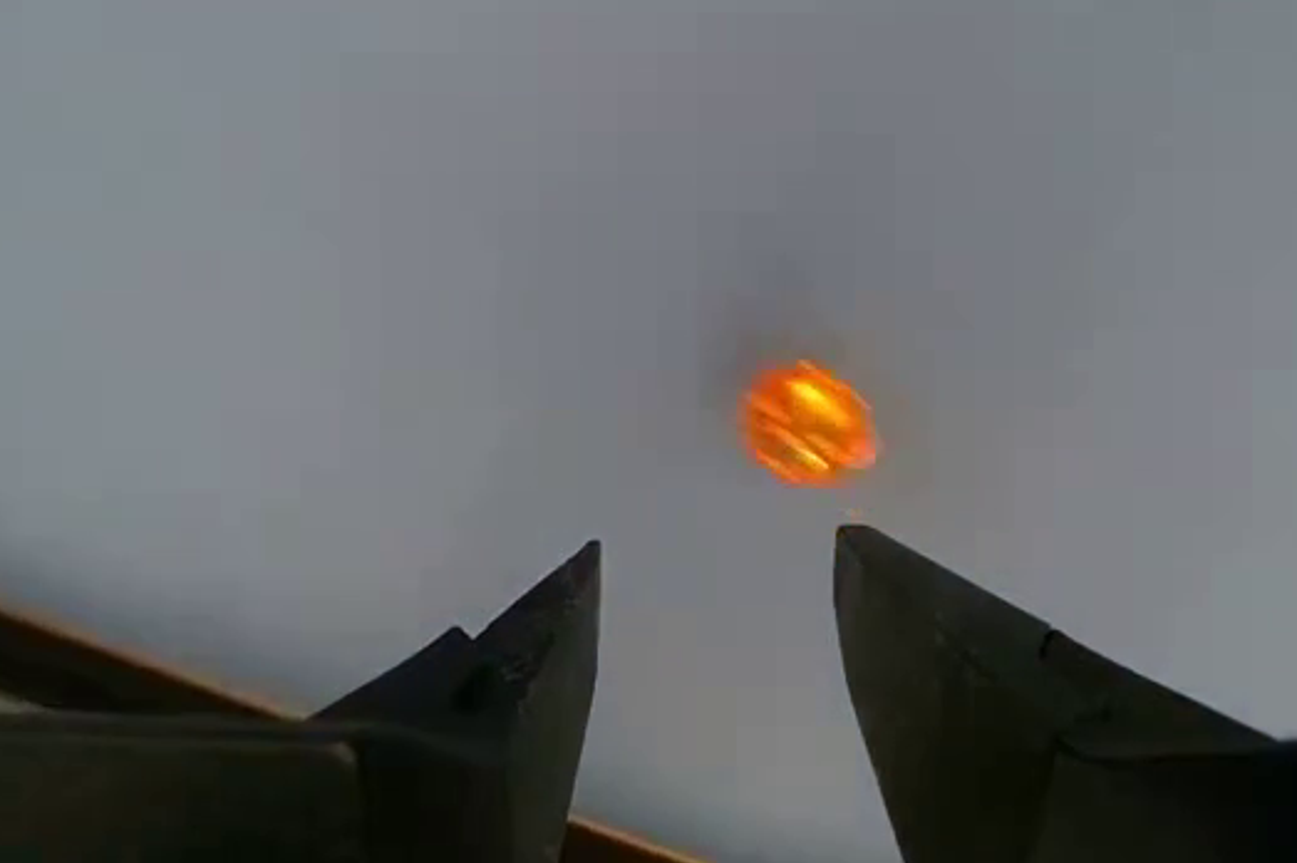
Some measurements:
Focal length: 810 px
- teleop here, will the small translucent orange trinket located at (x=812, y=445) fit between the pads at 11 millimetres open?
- nope
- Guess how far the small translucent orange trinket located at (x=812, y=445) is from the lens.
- 153 millimetres
